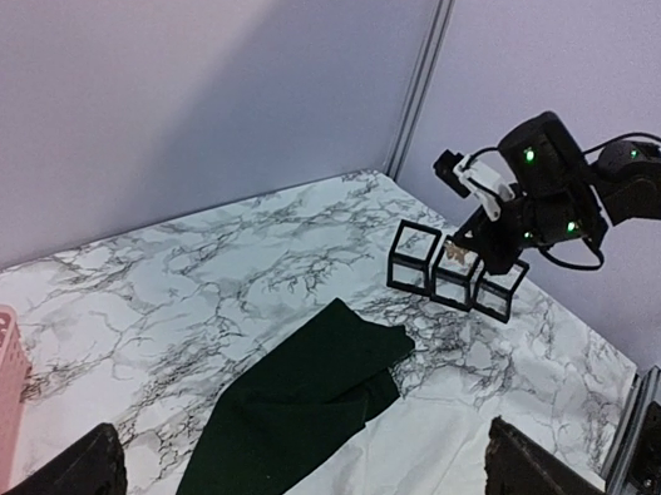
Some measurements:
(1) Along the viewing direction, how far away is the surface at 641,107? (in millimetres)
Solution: Maybe 576 millimetres.
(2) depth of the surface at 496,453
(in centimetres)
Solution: Looks like 9.3 centimetres.
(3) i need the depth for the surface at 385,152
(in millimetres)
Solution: That's 972 millimetres.
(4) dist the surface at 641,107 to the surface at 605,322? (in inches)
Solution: They're about 16.1 inches apart.
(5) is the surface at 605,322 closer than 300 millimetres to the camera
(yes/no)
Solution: No
